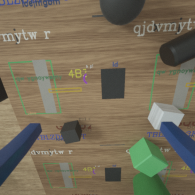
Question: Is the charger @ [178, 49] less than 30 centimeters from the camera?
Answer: yes

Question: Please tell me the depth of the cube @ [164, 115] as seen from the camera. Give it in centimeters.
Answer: Approximately 14.8 centimeters.

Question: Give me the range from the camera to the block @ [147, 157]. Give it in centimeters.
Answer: 16.8 centimeters or so.

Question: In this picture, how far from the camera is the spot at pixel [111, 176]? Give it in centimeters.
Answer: Its depth is about 24.3 centimeters.

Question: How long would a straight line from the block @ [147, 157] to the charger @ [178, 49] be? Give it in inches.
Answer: Best guess: 5.7 inches.

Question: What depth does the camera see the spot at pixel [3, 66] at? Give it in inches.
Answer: The camera is 6.2 inches from the spot at pixel [3, 66].

